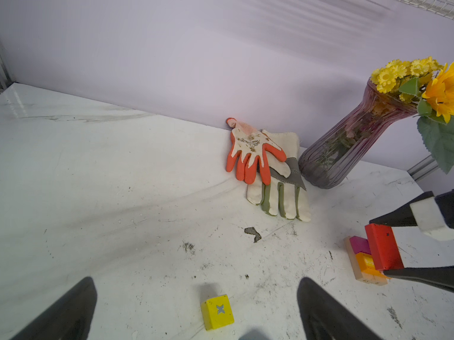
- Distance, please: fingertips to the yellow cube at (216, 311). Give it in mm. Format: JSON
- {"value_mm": 185}
